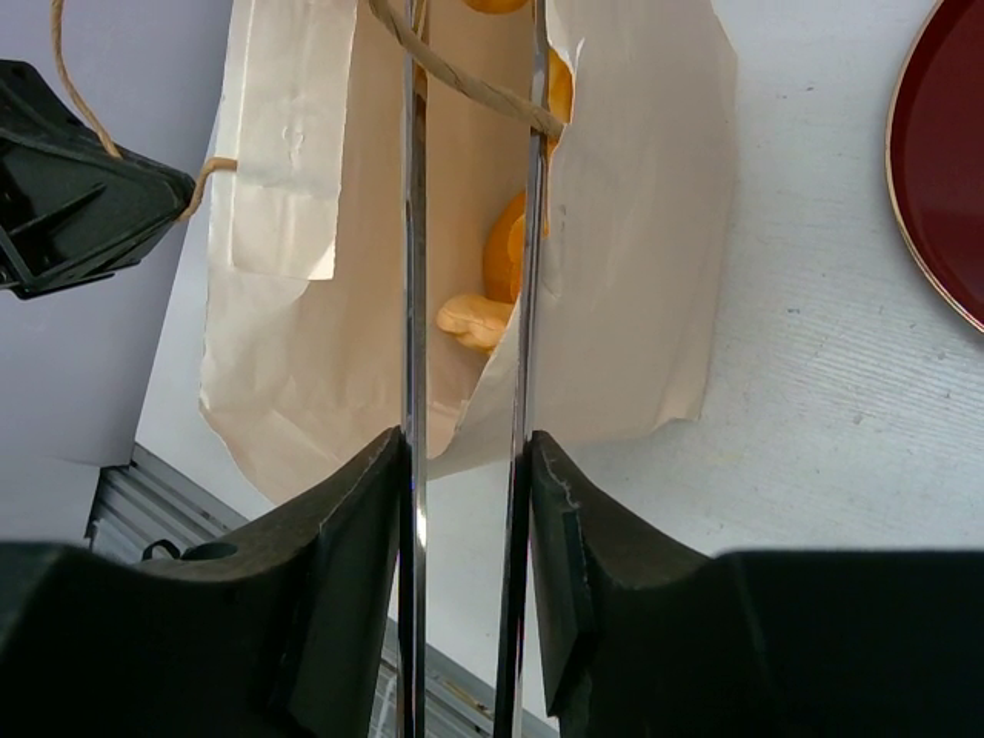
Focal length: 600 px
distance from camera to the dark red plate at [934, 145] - 34.9 centimeters
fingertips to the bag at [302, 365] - 11.9 centimeters
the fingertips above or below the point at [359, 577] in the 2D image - Above
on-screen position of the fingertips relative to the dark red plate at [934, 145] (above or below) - Below
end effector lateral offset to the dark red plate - Right by 26.4 centimeters
